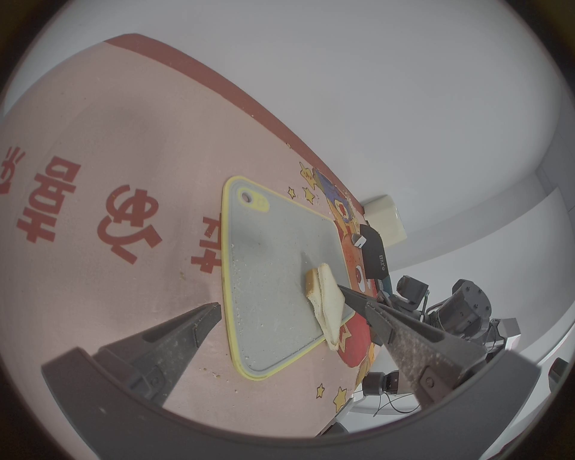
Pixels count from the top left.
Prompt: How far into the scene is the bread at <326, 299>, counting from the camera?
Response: Depth: 17.4 centimeters.

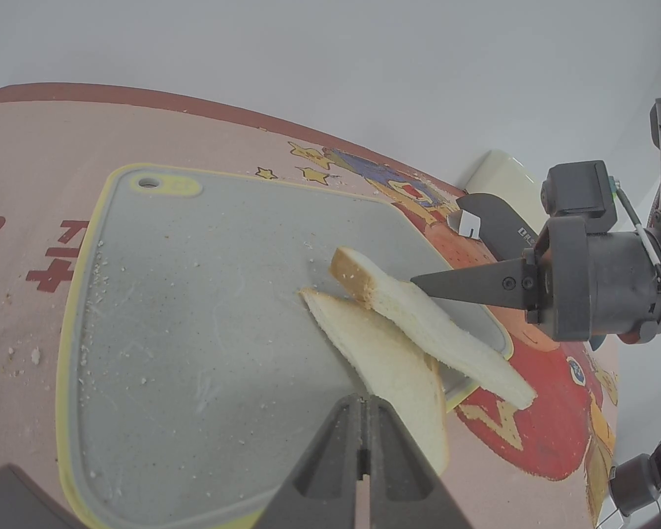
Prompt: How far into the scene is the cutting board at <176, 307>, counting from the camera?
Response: Depth: 9.5 centimeters.

